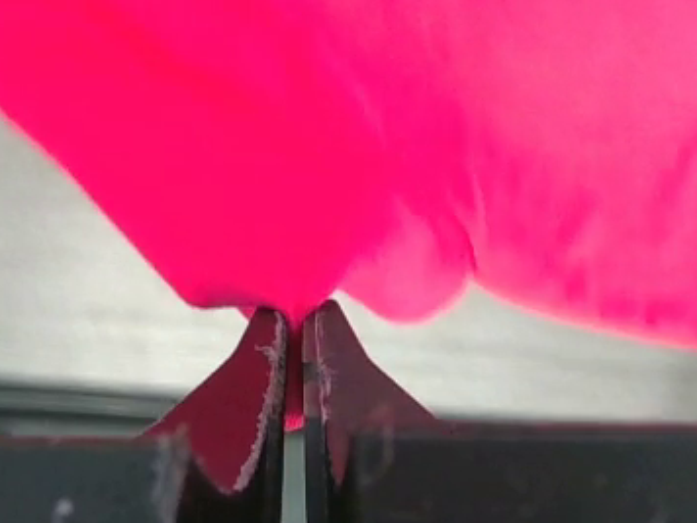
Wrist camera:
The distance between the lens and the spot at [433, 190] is 36.1 cm.
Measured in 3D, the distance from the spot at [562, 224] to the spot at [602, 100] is 6.3 cm.
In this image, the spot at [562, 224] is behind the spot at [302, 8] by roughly 6.5 cm.
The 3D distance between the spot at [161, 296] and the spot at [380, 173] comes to 11.5 cm.
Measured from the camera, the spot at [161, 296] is 35.1 cm away.
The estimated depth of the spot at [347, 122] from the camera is 33.6 cm.
